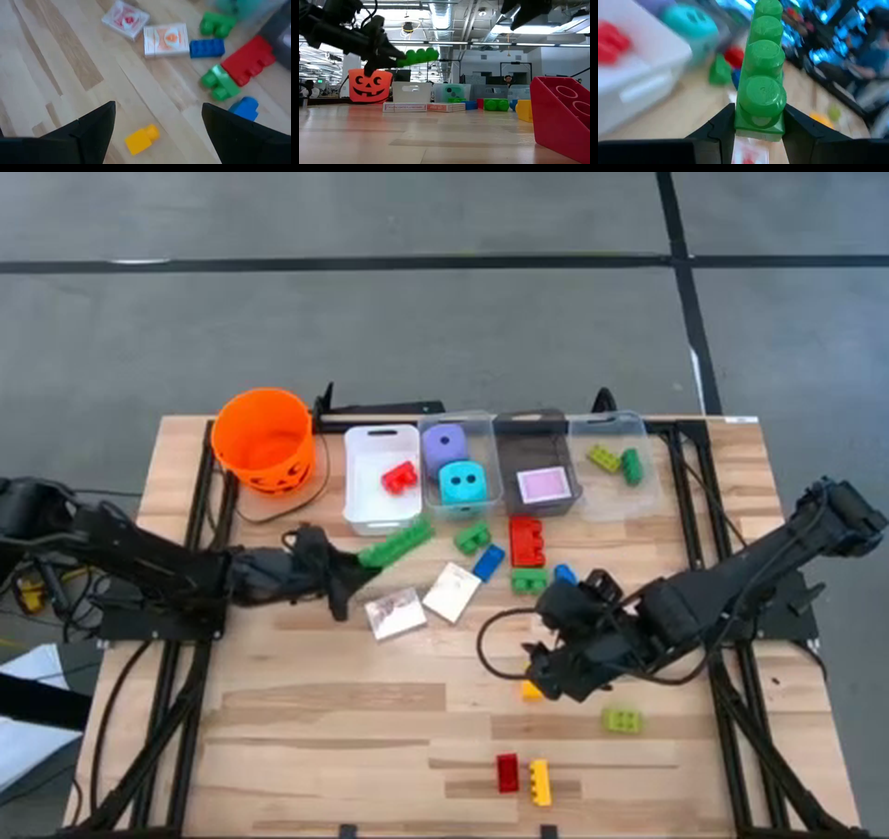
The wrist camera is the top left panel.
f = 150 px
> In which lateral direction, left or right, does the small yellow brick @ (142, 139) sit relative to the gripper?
left
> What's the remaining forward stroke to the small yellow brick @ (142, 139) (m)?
0.10
